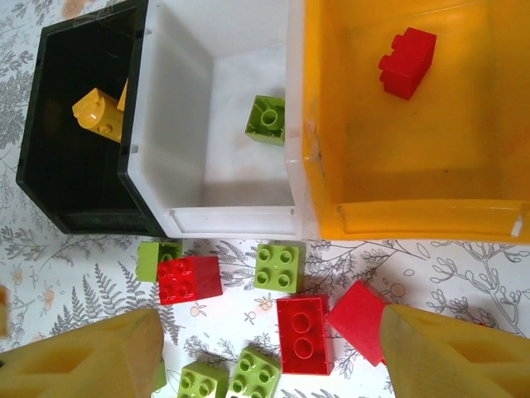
> Reading the scene left to right like a line of text, which comes first, the red brick located at (407, 61) or the green brick located at (277, 265)?
the green brick
> If rows were numbered upward starting from the bottom edge, which of the red brick located at (407, 61) or the green brick located at (277, 265) would be in a higher-numbered row?
the red brick
> Turn this picture through a half turn: is the red brick located at (407, 61) then on the right or left of it?
left
